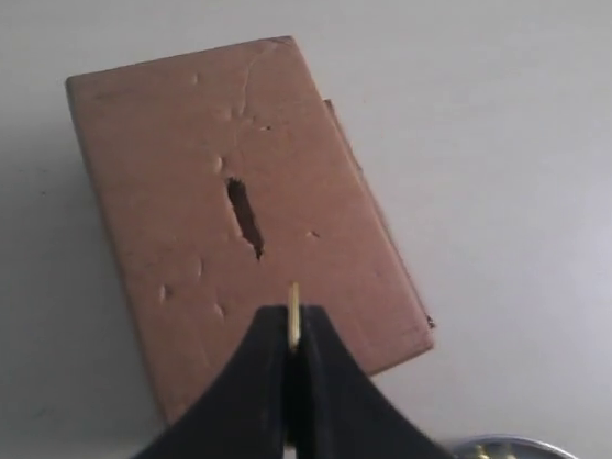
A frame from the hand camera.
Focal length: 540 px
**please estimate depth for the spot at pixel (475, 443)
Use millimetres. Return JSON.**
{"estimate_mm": 353}

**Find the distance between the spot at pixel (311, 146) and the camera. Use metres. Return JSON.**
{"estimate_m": 0.290}

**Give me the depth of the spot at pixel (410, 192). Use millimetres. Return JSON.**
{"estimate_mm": 412}

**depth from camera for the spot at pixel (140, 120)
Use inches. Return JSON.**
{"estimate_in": 10.9}

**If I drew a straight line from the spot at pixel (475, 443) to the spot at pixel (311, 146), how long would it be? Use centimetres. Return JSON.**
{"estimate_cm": 21.5}

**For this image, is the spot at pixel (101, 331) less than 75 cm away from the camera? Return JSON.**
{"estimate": true}

